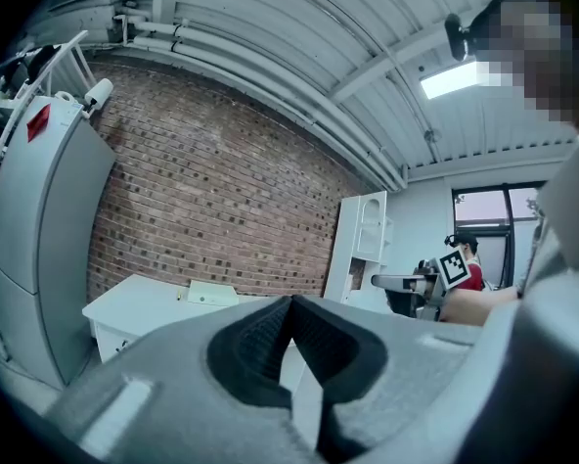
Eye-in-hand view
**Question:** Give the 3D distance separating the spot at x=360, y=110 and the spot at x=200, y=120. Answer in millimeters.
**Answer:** 1668 mm

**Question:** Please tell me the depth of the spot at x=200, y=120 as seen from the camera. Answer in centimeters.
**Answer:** 93.2 cm

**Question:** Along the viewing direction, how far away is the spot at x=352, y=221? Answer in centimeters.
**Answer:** 144.1 cm

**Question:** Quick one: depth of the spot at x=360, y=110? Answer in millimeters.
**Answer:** 1297 mm

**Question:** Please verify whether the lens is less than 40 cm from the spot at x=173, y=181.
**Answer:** no

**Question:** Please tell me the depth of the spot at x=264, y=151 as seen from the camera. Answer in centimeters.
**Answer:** 122.7 cm

